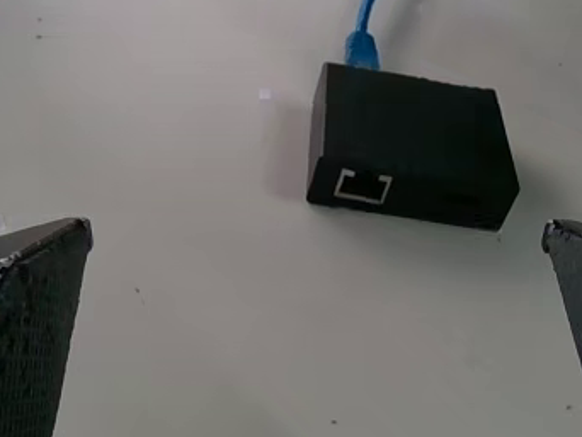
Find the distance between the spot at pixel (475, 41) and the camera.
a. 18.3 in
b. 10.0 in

b

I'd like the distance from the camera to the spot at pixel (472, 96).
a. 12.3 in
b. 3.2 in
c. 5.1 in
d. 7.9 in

d

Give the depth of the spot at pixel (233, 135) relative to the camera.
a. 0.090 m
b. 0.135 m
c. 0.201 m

c

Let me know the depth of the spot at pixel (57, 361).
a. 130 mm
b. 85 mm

b

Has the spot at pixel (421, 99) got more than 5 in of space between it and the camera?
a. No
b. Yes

b

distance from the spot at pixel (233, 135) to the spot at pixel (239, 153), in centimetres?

0.8 cm

